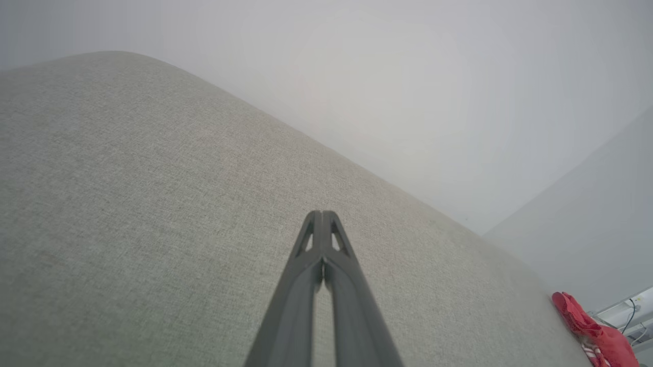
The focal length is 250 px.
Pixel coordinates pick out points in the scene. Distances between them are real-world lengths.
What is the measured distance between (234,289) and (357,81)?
0.50 metres

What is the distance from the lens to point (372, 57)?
0.53 m

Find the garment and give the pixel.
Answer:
(595, 331)

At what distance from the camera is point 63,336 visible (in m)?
0.12

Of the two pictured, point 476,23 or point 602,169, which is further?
point 602,169

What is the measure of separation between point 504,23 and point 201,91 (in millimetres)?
568

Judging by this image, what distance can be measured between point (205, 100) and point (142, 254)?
230 mm

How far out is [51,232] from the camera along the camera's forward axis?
146 millimetres

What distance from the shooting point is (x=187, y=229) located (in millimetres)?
188

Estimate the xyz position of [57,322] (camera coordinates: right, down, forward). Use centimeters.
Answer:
(-14.4, 7.9, 12.4)

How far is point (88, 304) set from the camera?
0.441ft

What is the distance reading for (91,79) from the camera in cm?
25.7

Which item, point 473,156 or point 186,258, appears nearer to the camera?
point 186,258

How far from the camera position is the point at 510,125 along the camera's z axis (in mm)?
603

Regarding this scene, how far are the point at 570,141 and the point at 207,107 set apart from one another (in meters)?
0.84

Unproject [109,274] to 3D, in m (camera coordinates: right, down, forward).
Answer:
(-0.132, 0.061, 0.148)

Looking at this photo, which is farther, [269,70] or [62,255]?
[269,70]

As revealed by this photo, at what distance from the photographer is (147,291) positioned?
15.2 cm
